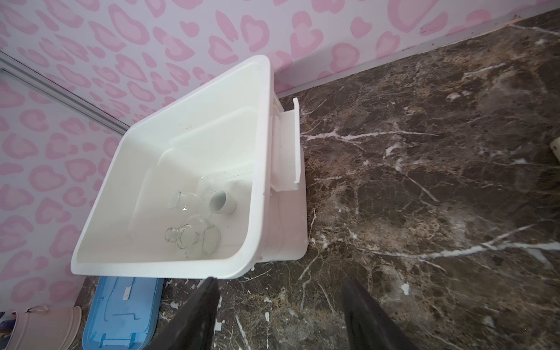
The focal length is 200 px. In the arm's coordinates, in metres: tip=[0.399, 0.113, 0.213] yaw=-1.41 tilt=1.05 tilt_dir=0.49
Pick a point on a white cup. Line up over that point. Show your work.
White cup: pixel (222, 206)
Spot straight below the gripper: (354, 287)
Offset right in the image: about -0.209 m
Offset up in the image: about 0.130 m
Image right, in the arm's axes = (cos(yaw), sin(yaw)) = (cos(-1.41), sin(-1.41)) = (0.160, -0.987)
Image up, in the arm's axes = (-sin(yaw), cos(yaw)) = (0.987, 0.160)
Move = offset right * image right + offset up * image up = -0.209 * (0.160, -0.987) + 0.130 * (0.987, 0.160) = (0.095, 0.227) m
Goal = tip + move = (0.399, 0.113) + (0.095, 0.227) = (0.494, 0.340) m
Length of the move = sqrt(0.095^2 + 0.227^2) = 0.246 m
Lined up to begin with (within 0.02 m)? 0.246 >= 0.02, so no
